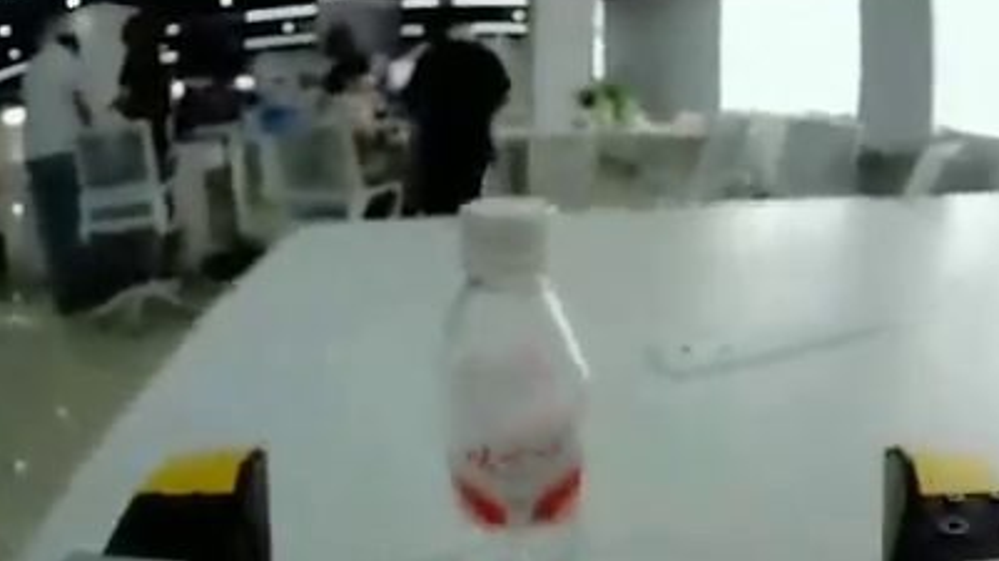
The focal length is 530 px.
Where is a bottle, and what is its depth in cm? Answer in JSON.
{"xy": [514, 362], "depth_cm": 16.4}
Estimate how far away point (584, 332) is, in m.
0.482
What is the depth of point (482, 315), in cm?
16.2
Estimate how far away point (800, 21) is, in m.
3.391
